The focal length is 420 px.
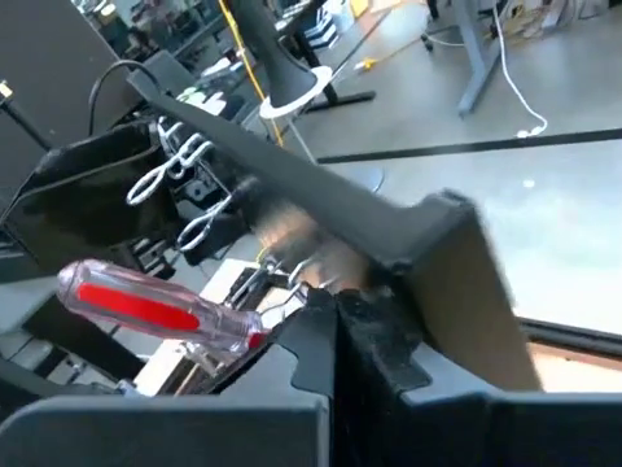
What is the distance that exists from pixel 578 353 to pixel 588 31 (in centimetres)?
264.6

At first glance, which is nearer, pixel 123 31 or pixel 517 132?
pixel 517 132

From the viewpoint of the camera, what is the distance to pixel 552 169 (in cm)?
177.5

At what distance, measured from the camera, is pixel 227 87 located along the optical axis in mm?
2369

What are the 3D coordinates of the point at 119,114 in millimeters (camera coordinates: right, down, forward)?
(-1503, -932, 3229)

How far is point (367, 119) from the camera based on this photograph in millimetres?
3012

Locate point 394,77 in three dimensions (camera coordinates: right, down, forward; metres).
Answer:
(0.646, -1.213, 3.284)

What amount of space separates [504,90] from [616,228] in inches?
49.00

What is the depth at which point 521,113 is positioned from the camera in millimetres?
2162

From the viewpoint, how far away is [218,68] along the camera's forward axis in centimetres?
277.1

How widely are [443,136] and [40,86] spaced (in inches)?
107.12

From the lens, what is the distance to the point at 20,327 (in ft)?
2.700

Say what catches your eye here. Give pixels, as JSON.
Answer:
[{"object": "red-handled screwdriver", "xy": [152, 308]}]

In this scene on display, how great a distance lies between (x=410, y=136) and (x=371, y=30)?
2.332 m

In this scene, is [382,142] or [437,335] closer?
[437,335]

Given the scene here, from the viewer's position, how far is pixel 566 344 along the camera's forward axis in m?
0.453

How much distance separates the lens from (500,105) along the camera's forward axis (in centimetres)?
231.3

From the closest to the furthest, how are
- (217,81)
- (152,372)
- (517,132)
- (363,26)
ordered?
(152,372), (517,132), (217,81), (363,26)
